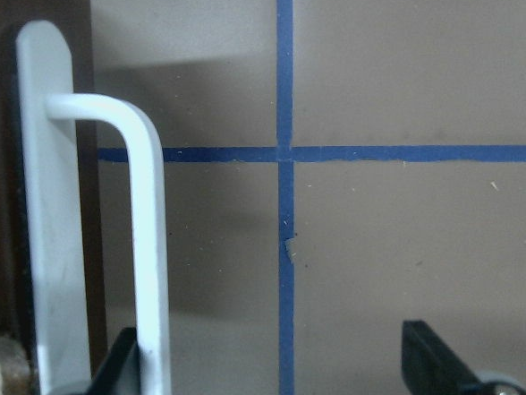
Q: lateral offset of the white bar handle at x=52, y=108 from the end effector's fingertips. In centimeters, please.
7.3 cm left.
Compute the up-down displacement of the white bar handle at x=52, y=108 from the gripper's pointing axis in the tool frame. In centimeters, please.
8.4 cm up.
